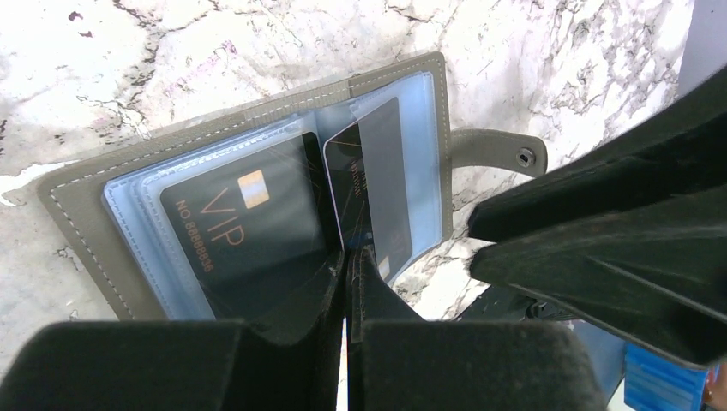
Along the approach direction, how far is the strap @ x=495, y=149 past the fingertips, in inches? 3.0 in
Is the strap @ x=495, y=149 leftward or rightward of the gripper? right
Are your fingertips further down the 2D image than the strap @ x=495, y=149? yes
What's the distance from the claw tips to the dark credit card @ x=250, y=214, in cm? 4.4 cm
